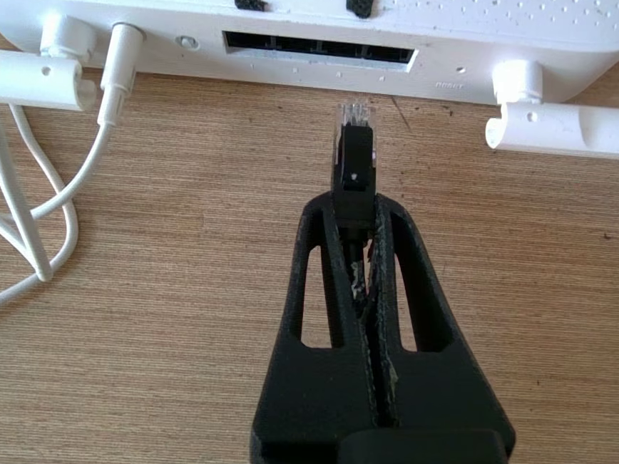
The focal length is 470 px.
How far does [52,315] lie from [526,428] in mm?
157

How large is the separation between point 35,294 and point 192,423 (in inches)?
2.62

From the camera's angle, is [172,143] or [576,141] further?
[172,143]

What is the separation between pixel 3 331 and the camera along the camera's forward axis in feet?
0.485

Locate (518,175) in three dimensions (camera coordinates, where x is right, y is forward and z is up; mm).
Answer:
(76, 167, 21)

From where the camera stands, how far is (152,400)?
14.4cm

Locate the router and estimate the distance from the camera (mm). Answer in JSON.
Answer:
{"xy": [313, 9], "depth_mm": 135}

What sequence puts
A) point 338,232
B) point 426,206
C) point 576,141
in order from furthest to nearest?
point 426,206, point 576,141, point 338,232

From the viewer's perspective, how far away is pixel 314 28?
0.137m

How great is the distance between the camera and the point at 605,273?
159 millimetres

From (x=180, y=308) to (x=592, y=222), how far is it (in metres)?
0.148

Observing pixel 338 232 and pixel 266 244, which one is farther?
pixel 266 244

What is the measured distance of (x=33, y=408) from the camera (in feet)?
0.468

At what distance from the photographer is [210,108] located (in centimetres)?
16.8

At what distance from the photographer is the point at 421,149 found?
168 mm

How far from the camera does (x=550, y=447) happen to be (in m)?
0.145

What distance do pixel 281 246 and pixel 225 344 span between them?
0.120 feet

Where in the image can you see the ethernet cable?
(353, 159)

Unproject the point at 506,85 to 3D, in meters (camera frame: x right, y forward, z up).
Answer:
(0.063, 0.146, 0.047)
